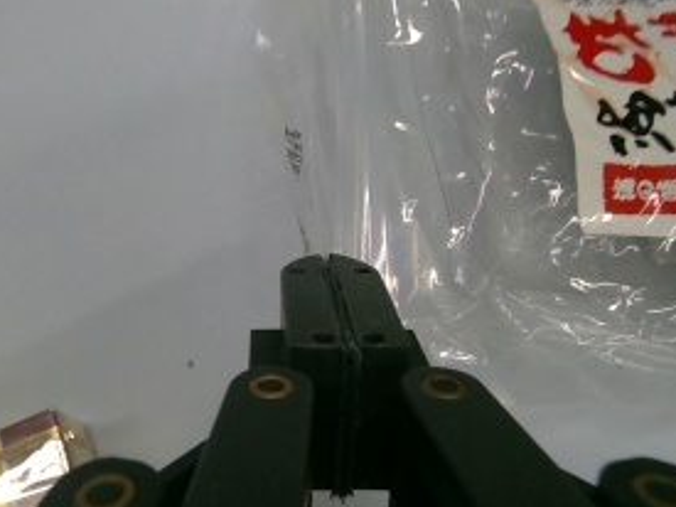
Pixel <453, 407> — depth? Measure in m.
0.071 m
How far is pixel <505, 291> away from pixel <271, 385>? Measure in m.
0.084 m
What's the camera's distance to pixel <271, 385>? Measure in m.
0.074 m
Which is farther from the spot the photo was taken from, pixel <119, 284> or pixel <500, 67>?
Pixel <500, 67>
